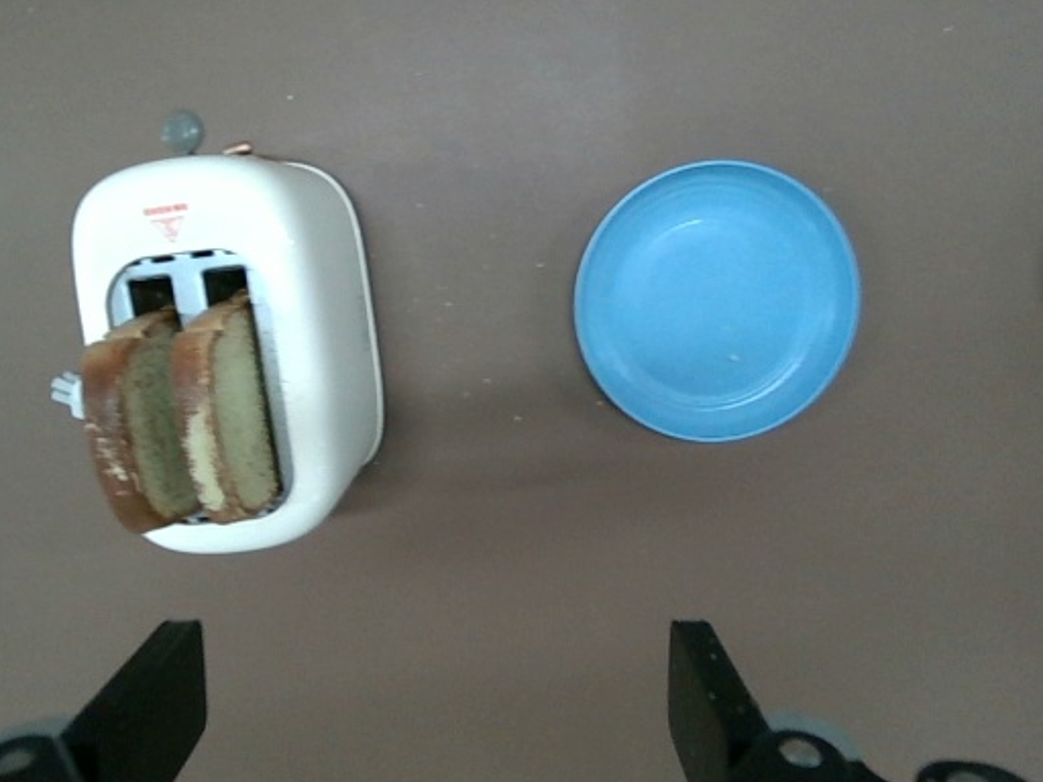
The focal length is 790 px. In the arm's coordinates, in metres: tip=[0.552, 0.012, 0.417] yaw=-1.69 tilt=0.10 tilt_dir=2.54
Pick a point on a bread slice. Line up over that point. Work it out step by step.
Bread slice: pixel (131, 430)
Going straight down, the gripper lands at: (501, 322)
Offset right in the picture ≈ -0.169 m
Offset up in the picture ≈ -0.013 m
Picture right, in the arm's axes = (cos(yaw), sin(yaw)) = (cos(-1.69), sin(-1.69)) = (-0.119, -0.993)
Picture up, in the arm's axes = (-sin(yaw), cos(yaw)) = (0.993, -0.119)
Move = offset right × picture right + offset up × picture up = -0.169 × (-0.119, -0.993) + (-0.013) × (0.993, -0.119) = (0.007, 0.169) m
New position = tip + move = (0.552, 0.012) + (0.007, 0.169) = (0.559, 0.181) m
Distance to move = √(0.007² + 0.169²) = 0.169 m
Lined up before the move (within 0.02 m)? 0.169 ≥ 0.02, so no
